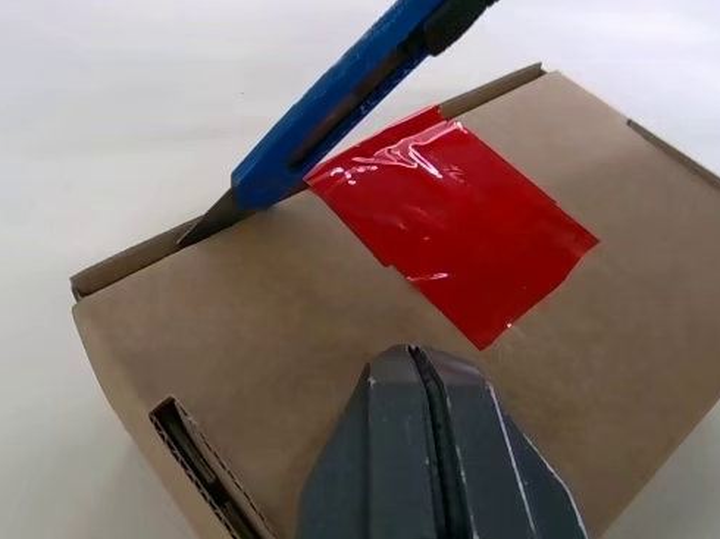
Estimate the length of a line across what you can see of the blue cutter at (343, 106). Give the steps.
True size ≈ 1.2 cm
Endpoints: (318, 80), (358, 122)
Size in pixels = √((358 - 318)² + (122 - 80)²) = 58 px
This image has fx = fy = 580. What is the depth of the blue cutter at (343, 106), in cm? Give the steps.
Distance = focal length × true size / size in pixels = 580 × 1.2 / 58 = 12.0 cm
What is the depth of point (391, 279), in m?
0.119
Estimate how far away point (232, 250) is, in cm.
11.7
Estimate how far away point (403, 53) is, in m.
0.114
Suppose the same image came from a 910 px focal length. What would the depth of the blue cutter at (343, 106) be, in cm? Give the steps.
Distance = focal length × true size / size in pixels = 910 × 1.2 / 58 = 18.8 cm
